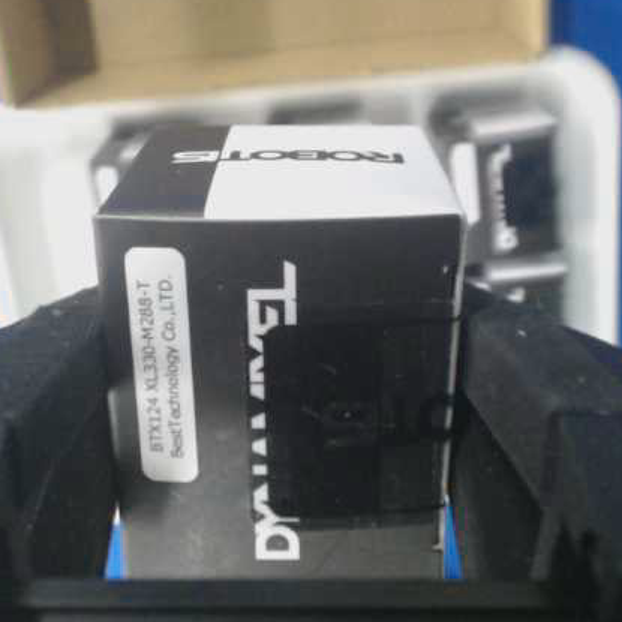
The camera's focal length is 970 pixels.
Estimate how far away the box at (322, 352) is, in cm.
12.4
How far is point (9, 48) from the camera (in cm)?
41.1
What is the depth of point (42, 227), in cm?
48.2
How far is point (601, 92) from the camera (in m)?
0.424
